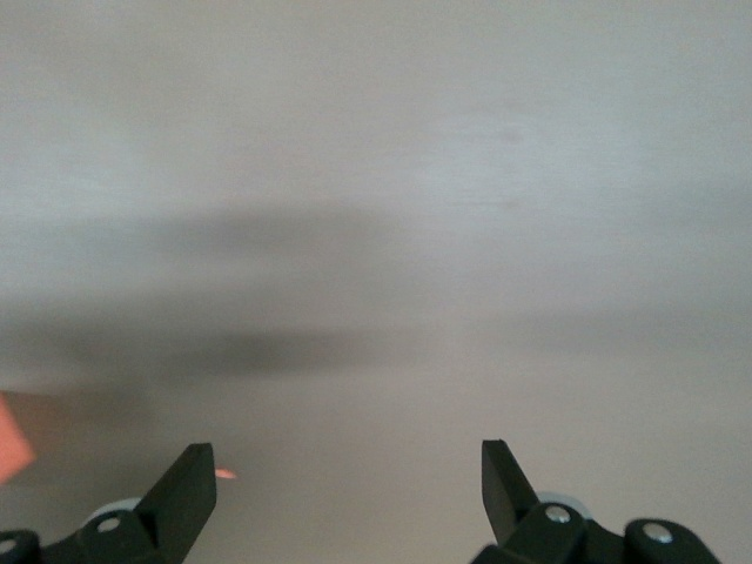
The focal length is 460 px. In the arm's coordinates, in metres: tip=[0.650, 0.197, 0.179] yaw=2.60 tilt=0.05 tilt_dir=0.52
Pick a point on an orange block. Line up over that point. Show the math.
Orange block: pixel (19, 458)
Where the gripper would land: (368, 323)
Error right in the image ~ -0.289 m
Error up in the image ~ -0.112 m
Image right, in the arm's axes = (cos(yaw), sin(yaw)) = (cos(2.60), sin(2.60)) = (-0.857, 0.516)
Image up, in the arm's axes = (-sin(yaw), cos(yaw)) = (-0.516, -0.857)
Move = error right * image right + error up * image up = -0.289 * (-0.857, 0.516) + (-0.112) * (-0.516, -0.857) = (0.305, -0.053) m
Goal = tip + move = (0.650, 0.197) + (0.305, -0.053) = (0.955, 0.144) m
Distance to move = sqrt(0.305**2 + (-0.053)**2) = 0.310 m
Already lined up (within 0.02 m)? 0.310 >= 0.02, so no
